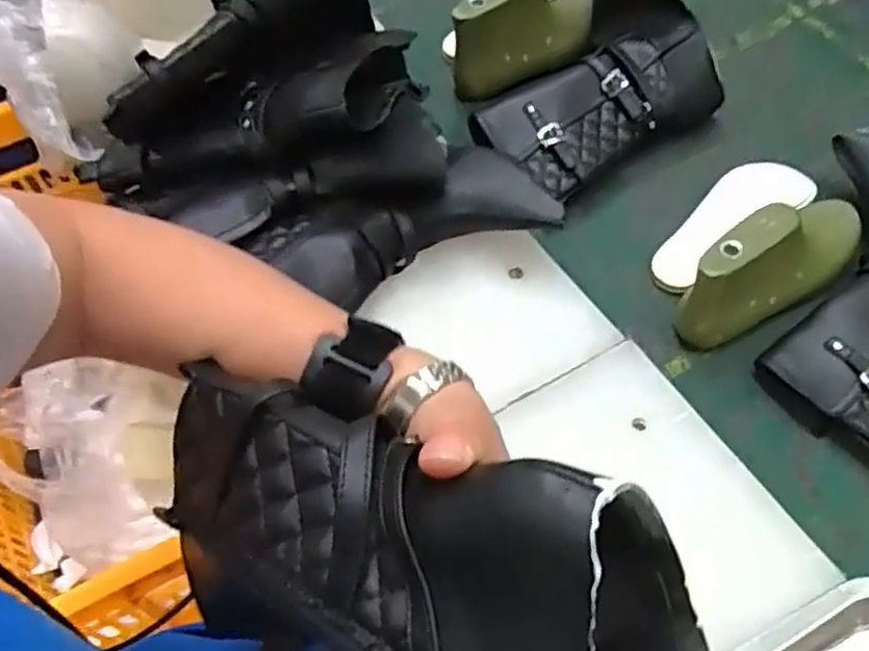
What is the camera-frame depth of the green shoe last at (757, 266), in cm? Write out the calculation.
Edges: (674, 319), (859, 215)
Physical size across the line of sight ≈ 15.8 cm
Apparent size = √((859 - 674)² + (319 - 215)²) = 212 px
Focal length ≈ 730 px
Depth = focal length × physical size / apparent size = 730 × 15.8 / 212 = 54.4 cm
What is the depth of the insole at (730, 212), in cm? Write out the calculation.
Edges: (652, 278), (802, 172)
Physical size across the line of sight ≈ 15.0 cm
Apparent size = √((802 - 652)² + (278 - 172)²) = 184 px
Depth = focal length × physical size / apparent size = 730 × 15.0 / 184 = 59.5 cm
